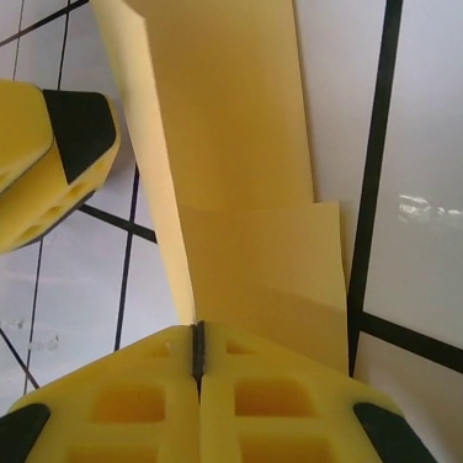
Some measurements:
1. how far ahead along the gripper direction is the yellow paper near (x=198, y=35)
0.065 m.
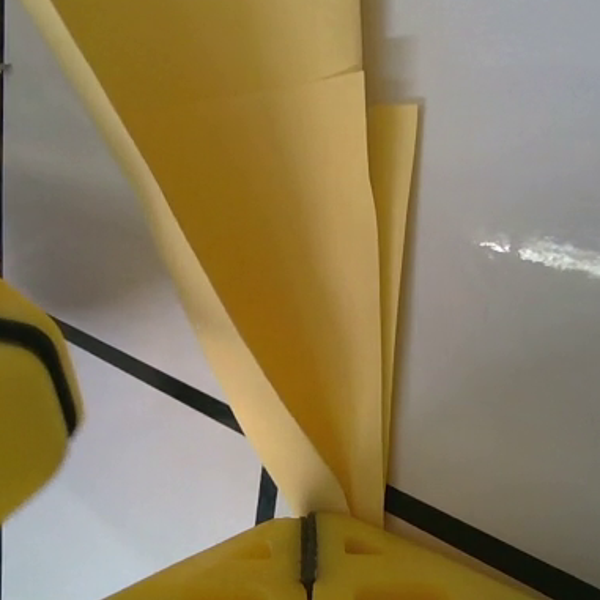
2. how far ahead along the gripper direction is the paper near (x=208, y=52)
0.029 m.
